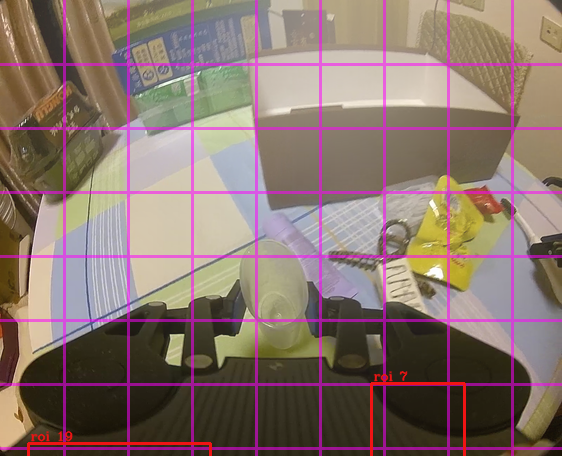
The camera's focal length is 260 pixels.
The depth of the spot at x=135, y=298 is 0.248 meters.
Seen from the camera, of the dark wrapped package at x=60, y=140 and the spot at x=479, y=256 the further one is the dark wrapped package at x=60, y=140.
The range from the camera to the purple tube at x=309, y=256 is 0.241 meters.
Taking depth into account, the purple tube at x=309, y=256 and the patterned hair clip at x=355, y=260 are 0.045 meters apart.
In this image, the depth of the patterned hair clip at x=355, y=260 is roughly 0.241 meters.
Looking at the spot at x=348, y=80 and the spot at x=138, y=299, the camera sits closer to the spot at x=138, y=299.
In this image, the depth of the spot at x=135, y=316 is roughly 0.082 meters.
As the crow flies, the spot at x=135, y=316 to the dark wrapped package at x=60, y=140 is 0.431 meters.
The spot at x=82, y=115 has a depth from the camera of 0.356 meters.
